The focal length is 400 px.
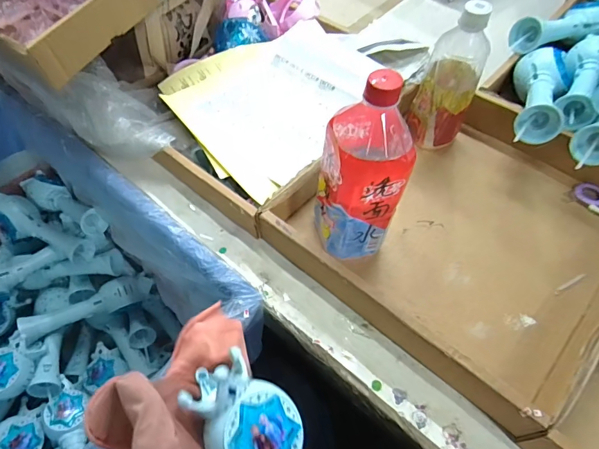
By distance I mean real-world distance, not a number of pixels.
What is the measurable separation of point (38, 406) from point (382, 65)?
777mm

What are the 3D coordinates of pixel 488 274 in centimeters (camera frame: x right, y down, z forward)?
(22.2, 6.2, 50.2)

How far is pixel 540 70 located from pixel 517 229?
23.7 cm

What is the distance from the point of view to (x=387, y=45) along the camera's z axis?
64.6 cm

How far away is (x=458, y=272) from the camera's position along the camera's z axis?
0.504m

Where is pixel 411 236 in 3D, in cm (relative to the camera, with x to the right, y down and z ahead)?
(13.9, 1.7, 52.8)

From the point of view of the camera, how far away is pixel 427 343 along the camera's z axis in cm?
39.6

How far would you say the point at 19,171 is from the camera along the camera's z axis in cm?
73.2

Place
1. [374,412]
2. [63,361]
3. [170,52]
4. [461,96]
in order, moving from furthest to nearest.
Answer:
1. [63,361]
2. [170,52]
3. [461,96]
4. [374,412]

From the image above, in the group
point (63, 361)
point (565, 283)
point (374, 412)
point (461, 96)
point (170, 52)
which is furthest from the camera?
point (63, 361)

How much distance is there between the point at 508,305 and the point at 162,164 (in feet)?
1.528

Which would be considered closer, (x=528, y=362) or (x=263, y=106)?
(x=528, y=362)

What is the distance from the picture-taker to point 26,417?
0.599 meters

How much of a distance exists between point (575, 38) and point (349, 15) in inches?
15.29

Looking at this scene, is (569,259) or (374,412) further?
(569,259)

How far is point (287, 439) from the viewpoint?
31.3 cm

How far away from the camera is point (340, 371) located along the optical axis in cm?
43.2

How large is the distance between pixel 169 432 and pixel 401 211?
0.381 m

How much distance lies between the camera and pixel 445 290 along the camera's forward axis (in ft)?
1.595

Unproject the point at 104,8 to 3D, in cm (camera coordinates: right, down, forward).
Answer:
(-23.0, -25.1, 47.1)

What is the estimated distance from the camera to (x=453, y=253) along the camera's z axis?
1.710 ft

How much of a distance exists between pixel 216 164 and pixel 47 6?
0.854 feet

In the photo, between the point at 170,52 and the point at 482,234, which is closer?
the point at 482,234
